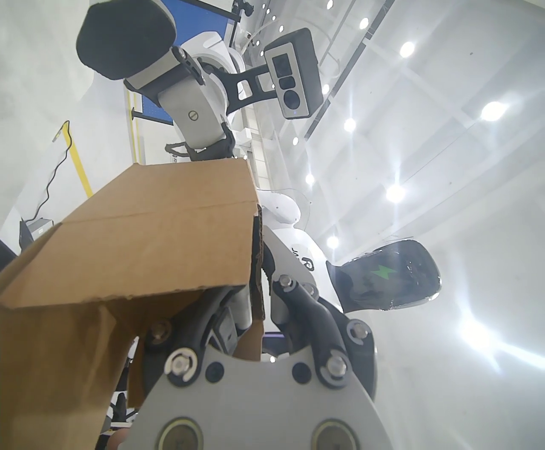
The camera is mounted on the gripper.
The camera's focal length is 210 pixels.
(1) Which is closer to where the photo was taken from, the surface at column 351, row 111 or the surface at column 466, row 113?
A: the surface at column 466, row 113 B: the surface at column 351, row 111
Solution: A
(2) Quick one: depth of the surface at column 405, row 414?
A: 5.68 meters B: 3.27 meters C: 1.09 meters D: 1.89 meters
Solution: B
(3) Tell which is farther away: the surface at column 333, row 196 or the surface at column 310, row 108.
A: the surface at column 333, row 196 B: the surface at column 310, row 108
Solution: A
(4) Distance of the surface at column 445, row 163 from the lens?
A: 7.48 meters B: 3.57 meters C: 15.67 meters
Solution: B
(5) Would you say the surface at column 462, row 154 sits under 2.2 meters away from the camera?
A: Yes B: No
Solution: B
